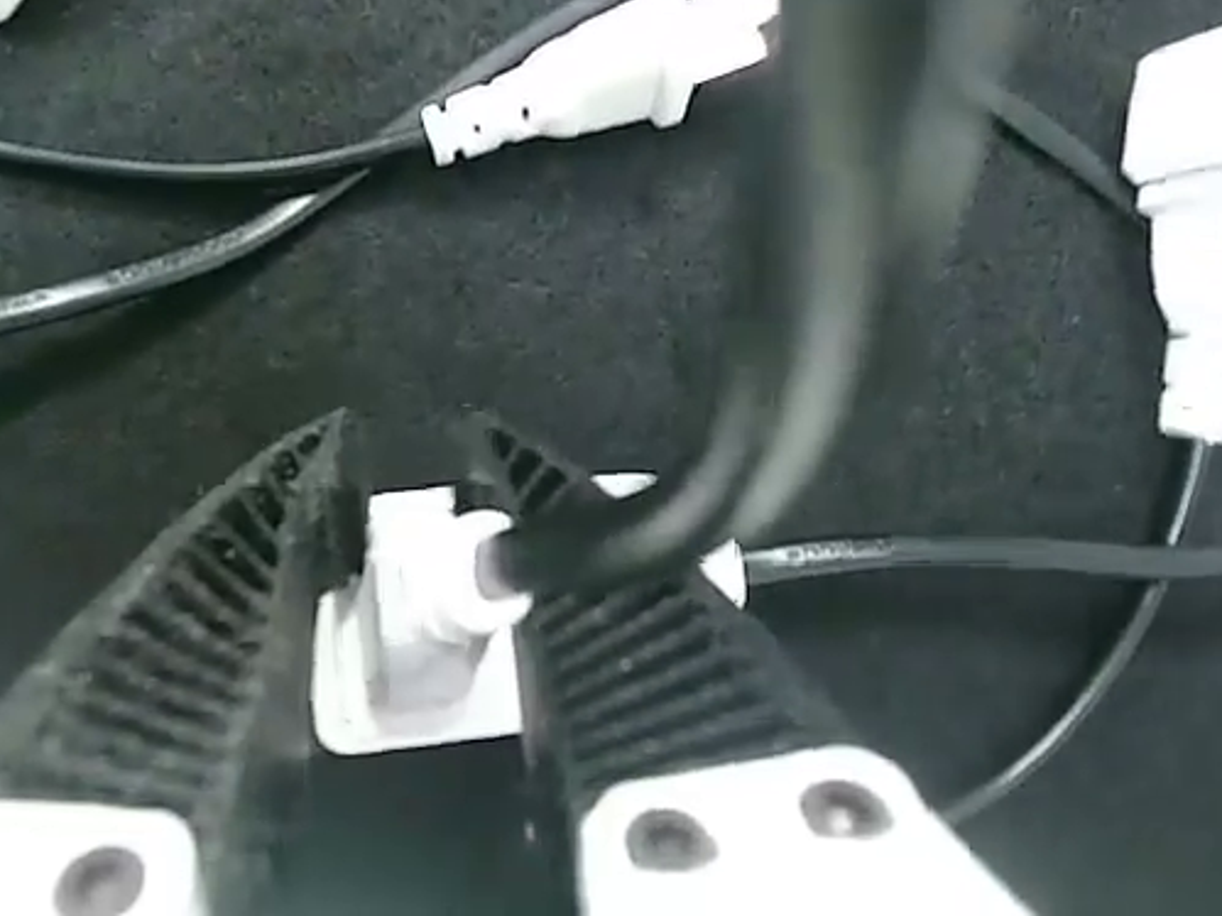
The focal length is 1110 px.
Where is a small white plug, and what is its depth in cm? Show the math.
Position in the image: (633, 64)
Edges: (578, 25), (633, 120)
Span in pixels = sqrt((633 - 578)^2 + (120 - 25)^2) = 110 px
Real span ≈ 1.6 cm
Depth = focal length * real span / span in pixels = 1110 * 1.6 / 110 = 16.1 cm
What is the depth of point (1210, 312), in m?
0.16
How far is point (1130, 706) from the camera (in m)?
0.16
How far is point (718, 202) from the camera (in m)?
0.17
